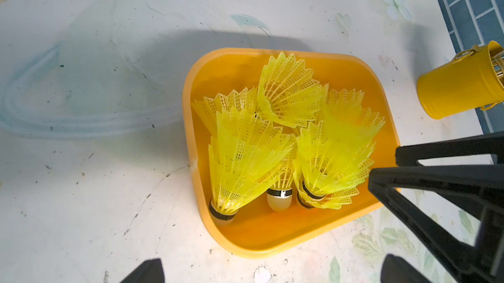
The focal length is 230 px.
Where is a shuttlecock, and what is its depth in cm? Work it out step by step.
Position in the image: (289, 99)
Edges: (277, 123), (302, 60)
Apparent size = sqrt((302 - 277)**2 + (123 - 60)**2) = 68 px
True size ~ 6.5 cm
Depth = focal length * true size / apparent size = 230 * 6.5 / 68 = 22.0 cm
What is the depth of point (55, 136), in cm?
18.9
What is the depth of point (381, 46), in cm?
44.1
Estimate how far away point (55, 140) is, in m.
0.188
